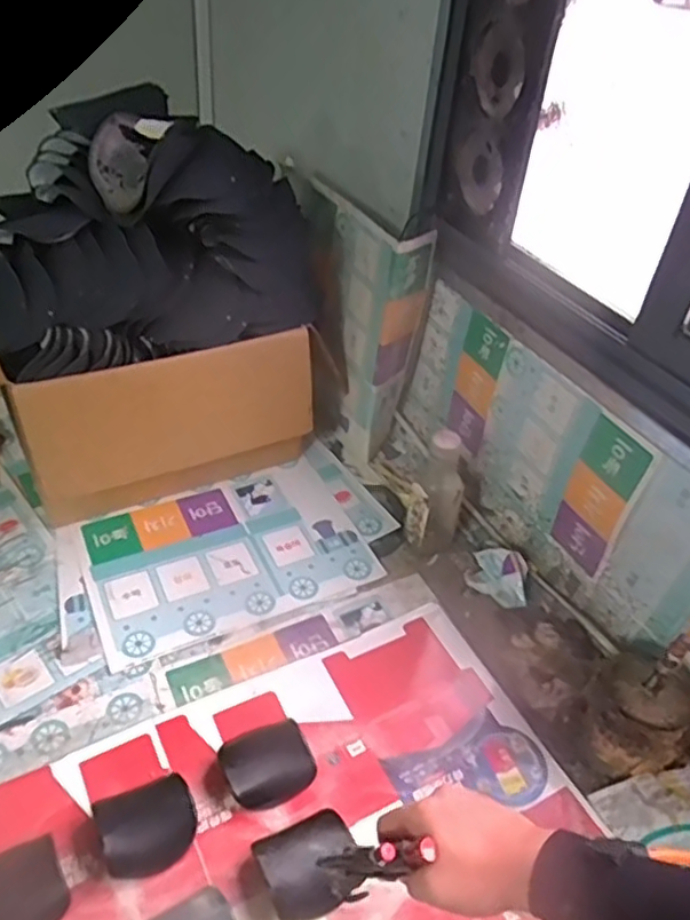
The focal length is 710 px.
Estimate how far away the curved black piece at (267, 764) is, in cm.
75.9
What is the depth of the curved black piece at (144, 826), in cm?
69.7
